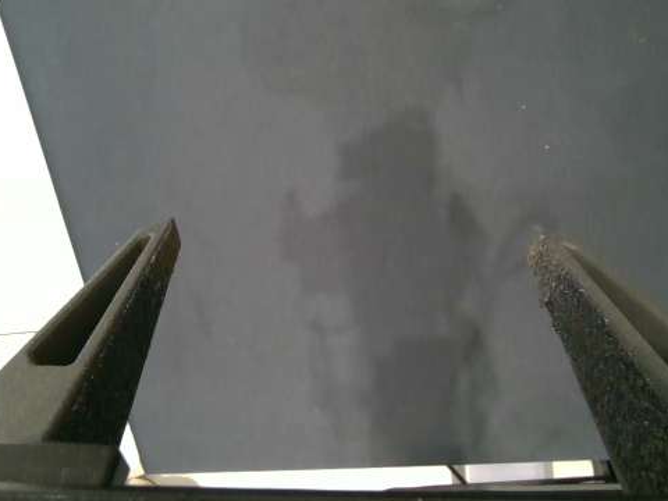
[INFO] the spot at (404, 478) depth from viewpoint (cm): 35.2
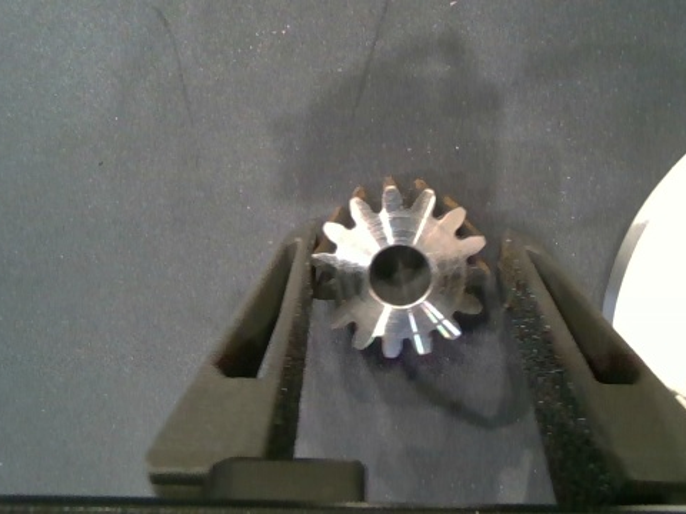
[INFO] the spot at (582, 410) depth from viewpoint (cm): 7.1
